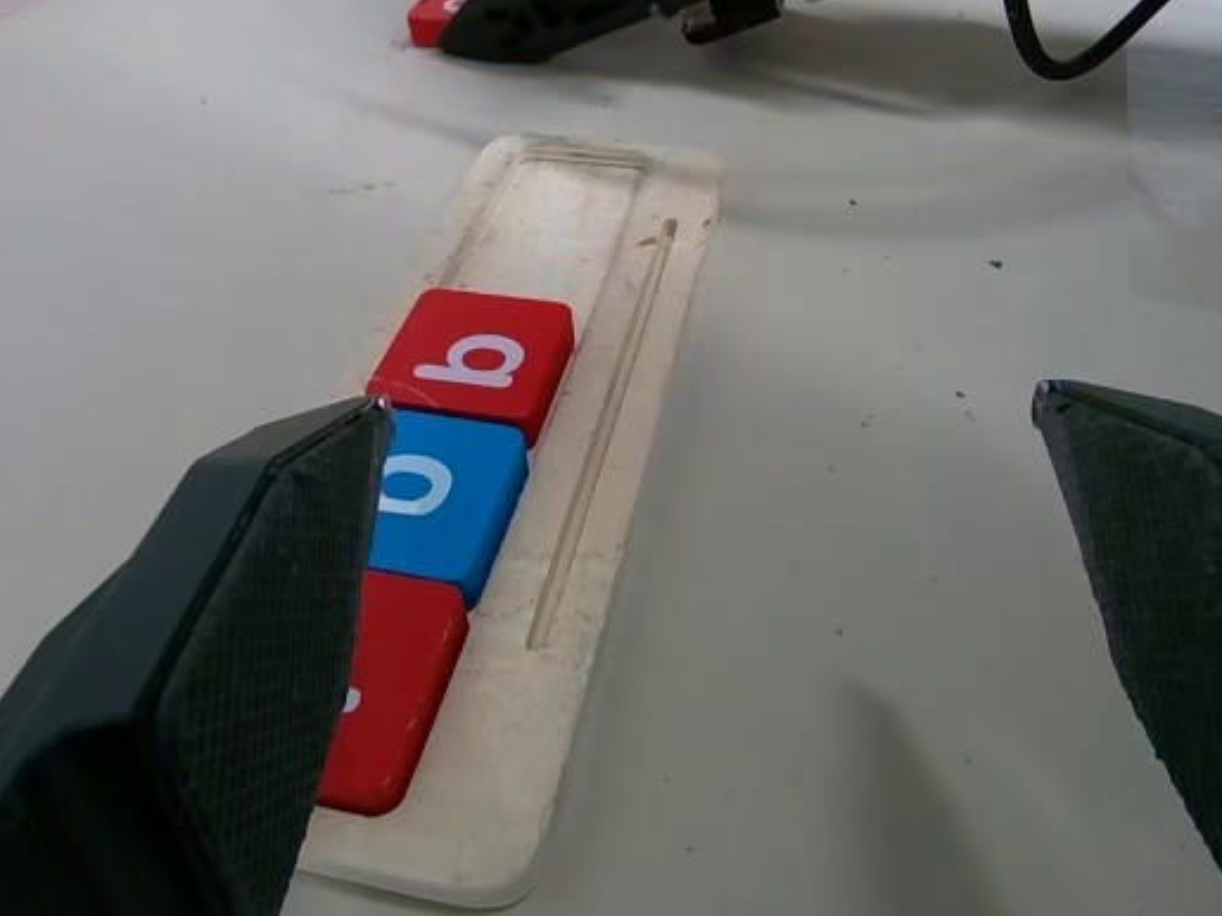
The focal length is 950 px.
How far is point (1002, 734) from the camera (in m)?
0.126
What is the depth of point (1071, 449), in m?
0.096
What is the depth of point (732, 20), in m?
0.261
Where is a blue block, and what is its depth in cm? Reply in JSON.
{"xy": [456, 471], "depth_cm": 14.8}
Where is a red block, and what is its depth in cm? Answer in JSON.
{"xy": [414, 625], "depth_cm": 12.8}
